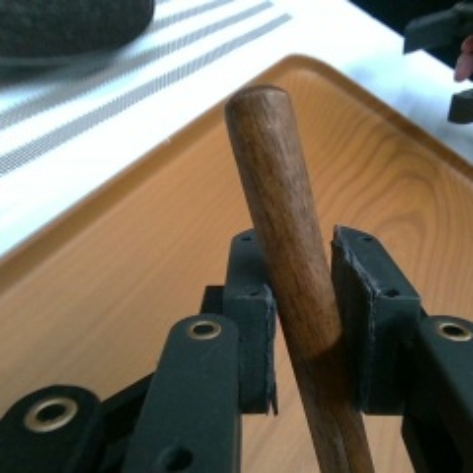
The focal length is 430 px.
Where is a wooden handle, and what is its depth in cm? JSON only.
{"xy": [263, 129], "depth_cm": 7.3}
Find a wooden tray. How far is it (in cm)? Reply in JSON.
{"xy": [66, 316], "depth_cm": 16.4}
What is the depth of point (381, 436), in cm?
18.7
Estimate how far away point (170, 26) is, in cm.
32.5
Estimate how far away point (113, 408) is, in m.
0.065
